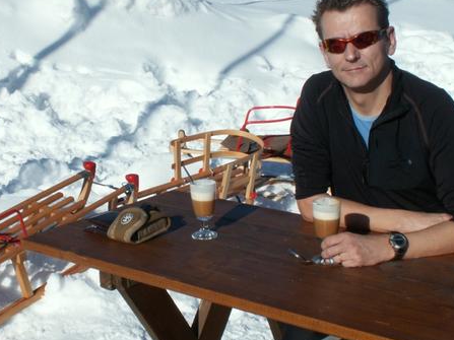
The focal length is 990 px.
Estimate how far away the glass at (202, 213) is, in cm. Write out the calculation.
Edge pixels: (202, 178), (204, 240)
Actual size ~ 15.7 cm
Size in pixels = sqrt((204 - 202)**2 + (240 - 178)**2) = 62 px
Distance = focal length * actual size / size in pixels = 990 * 15.7 / 62 = 250.7 cm
